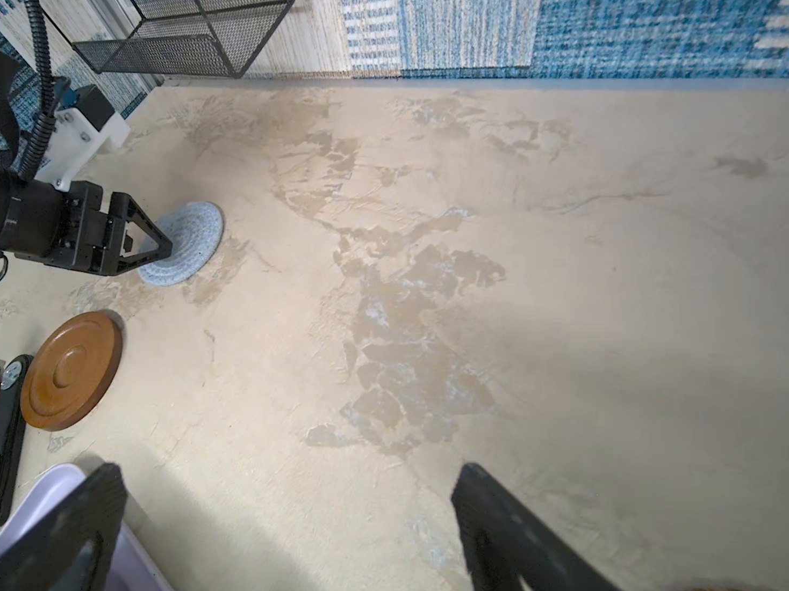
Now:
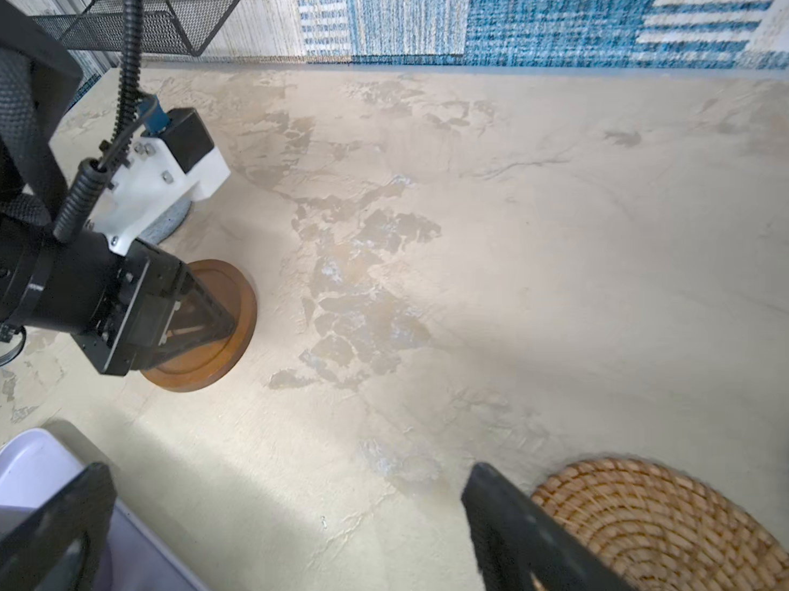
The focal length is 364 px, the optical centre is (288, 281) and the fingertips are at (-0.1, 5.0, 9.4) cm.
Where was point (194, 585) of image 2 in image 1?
out of view
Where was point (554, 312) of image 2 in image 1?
[650, 382]
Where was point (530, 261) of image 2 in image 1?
[619, 316]
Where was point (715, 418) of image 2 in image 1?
out of view
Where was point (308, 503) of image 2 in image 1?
[348, 589]
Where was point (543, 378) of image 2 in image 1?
[639, 468]
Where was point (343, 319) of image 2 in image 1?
[390, 371]
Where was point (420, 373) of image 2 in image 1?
[481, 445]
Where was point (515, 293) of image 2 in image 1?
[599, 355]
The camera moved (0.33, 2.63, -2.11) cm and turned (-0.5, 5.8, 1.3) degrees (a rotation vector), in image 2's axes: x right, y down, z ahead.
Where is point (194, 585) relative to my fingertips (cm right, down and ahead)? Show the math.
Match in image 1: out of view, so can't triangulate
Depth by eye ≈ 20.6 cm
Right of the camera ≈ -5.3 cm
Down from the camera ≈ 16.2 cm
From the fingertips = (right, down, depth) - fingertips = (-5.3, 16.2, 20.6) - (-0.1, 5.0, 9.4) = (-5.2, 11.2, 11.2) cm
Between the fingers? no
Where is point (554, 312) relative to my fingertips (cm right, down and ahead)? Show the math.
Match in image 1: (650, 382)
Lens distortion: small
With the camera's turn undone = (650, 382) rotated by (0.5, -5.8, -1.3) degrees = (584, 363)
Disparity in y = 363 - 312 = 51 px
Pixels from centre = 363 - 281 = 82 px
Depth = (focal length * move down - pixels from centre * move ahead) / disparity = (364 * 2.63 - 82 * (-2.11)) / 51 = (957.32 - (-173.02)) / 51 = 1130.34 / 51 = 22.2 cm
Right of the camera ≈ 16.2 cm
Down from the camera ≈ 1.7 cm
From the fingertips = (right, down, depth) - fingertips = (16.2, 1.7, 22.2) - (-0.1, 5.0, 9.4) = (16.3, -3.3, 12.8) cm
Between the fingers? no
